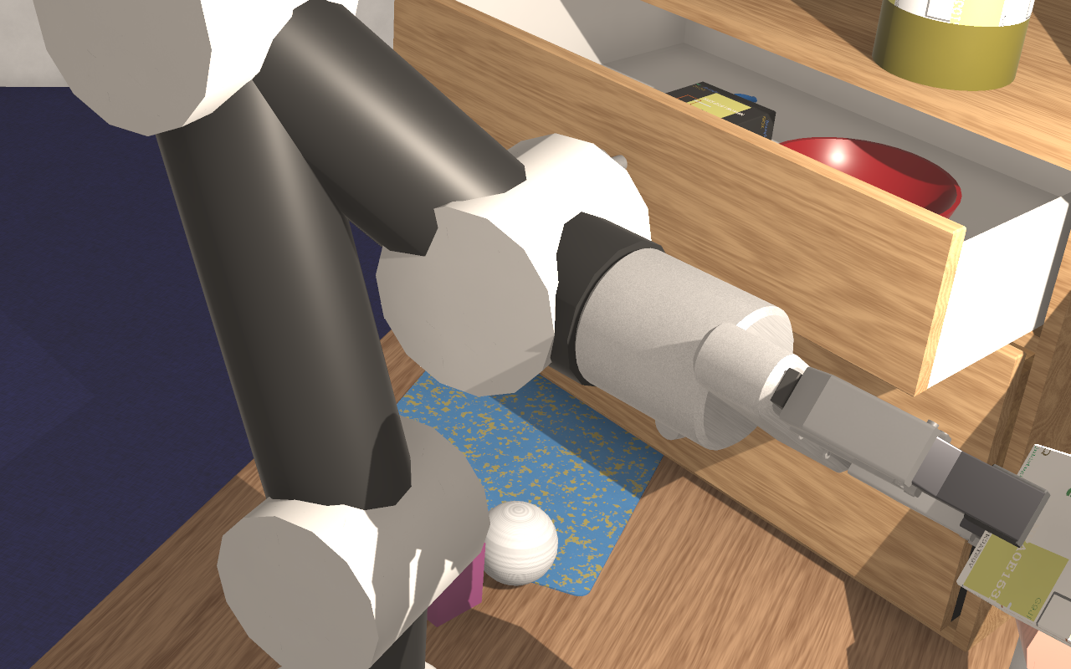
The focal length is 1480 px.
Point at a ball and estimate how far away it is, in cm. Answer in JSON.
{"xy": [519, 543], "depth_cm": 97.3}
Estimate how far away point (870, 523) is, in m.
0.994
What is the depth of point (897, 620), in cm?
100.6
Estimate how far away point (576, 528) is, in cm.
106.5
